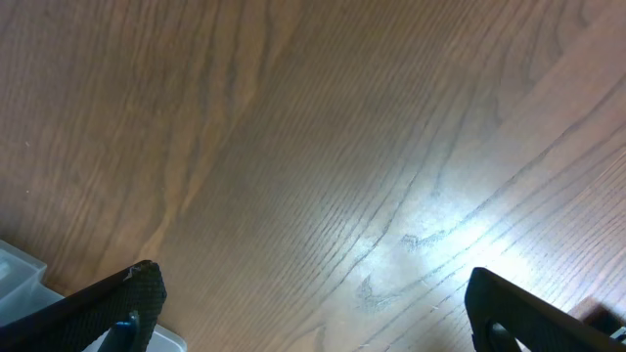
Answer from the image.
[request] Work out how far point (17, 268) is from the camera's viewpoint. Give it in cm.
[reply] ~31.3 cm
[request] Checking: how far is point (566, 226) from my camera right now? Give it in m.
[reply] ~0.281 m
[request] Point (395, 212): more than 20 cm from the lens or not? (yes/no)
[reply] Yes
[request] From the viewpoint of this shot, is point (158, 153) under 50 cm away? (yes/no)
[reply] Yes
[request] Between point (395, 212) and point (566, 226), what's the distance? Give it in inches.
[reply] ~6.0 in
